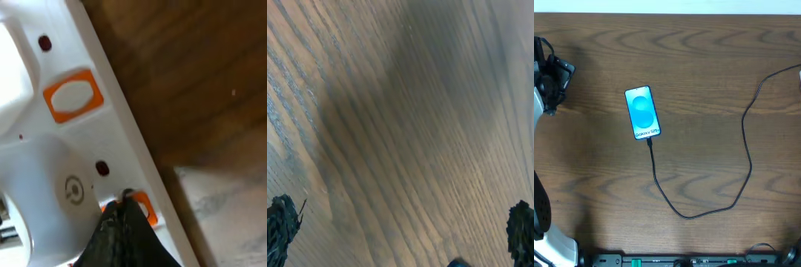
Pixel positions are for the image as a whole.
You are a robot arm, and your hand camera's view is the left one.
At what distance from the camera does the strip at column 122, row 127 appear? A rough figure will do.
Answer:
About 4 in.
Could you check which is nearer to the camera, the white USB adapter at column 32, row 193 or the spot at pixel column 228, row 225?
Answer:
The white USB adapter at column 32, row 193.
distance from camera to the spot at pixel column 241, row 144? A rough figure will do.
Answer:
About 4 in.
